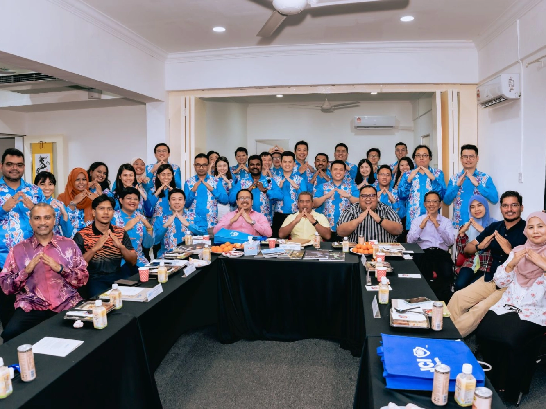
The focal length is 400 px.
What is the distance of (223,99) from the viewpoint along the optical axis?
7126mm

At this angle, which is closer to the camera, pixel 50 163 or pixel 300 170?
pixel 300 170

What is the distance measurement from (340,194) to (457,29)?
2.35 m

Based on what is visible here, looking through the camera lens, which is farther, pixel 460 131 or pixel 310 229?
pixel 460 131

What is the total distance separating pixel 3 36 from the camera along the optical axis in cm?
316

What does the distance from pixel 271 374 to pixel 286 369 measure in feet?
0.39

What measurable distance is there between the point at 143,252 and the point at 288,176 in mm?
1869

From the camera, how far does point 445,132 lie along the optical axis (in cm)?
516

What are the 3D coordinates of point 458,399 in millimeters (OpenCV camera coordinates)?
(597, 628, 1270)

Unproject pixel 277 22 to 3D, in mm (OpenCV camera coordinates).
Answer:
(39, -1418, 3092)

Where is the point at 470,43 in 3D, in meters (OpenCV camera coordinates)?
(2.49, -2.04, 4.98)

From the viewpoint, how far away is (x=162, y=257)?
3.08 metres

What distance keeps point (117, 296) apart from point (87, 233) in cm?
101

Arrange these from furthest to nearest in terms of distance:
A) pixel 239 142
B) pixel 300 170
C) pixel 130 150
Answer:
1. pixel 239 142
2. pixel 130 150
3. pixel 300 170

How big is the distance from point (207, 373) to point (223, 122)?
547 cm

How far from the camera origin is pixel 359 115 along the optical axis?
835 centimetres

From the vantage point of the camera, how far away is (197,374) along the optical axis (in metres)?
2.64

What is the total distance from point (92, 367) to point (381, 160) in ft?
24.8

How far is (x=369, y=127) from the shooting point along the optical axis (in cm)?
809

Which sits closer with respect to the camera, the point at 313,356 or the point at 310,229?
the point at 313,356

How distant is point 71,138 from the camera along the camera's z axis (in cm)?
714

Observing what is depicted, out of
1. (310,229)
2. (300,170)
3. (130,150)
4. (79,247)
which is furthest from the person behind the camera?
(130,150)

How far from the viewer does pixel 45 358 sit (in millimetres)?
1564
